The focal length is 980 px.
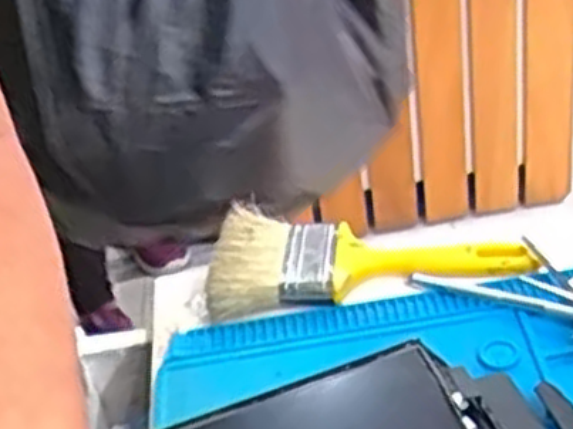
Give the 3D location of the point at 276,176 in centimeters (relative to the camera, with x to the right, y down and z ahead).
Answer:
(-1.1, -4.4, 113.9)

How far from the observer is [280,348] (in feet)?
2.069

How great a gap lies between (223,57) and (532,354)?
0.586 metres

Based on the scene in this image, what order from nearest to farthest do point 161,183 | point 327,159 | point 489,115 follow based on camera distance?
point 161,183 → point 327,159 → point 489,115

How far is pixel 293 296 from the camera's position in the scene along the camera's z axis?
64.8cm

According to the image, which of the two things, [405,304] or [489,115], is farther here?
[489,115]

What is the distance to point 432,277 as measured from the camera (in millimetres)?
651

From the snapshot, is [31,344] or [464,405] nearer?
[31,344]

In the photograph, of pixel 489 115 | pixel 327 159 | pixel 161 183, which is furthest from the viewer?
pixel 489 115

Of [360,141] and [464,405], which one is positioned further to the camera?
[360,141]

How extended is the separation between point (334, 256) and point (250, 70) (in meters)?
0.449

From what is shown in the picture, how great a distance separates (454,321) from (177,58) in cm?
55.2

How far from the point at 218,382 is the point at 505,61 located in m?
1.501

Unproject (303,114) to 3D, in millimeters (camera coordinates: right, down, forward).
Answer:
(20, -115, 1128)

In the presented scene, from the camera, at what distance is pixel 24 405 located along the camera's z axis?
0.393 metres

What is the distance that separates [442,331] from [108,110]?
556 millimetres

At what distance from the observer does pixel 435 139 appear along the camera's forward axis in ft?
6.379

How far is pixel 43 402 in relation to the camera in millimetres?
398

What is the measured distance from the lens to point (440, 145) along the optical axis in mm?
1944

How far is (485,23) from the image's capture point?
6.376 feet

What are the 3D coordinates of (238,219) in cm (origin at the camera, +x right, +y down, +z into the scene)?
(-3.3, 0.3, 70.2)

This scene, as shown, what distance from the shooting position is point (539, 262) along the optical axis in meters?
0.635

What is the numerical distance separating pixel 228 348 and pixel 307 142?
0.530 meters
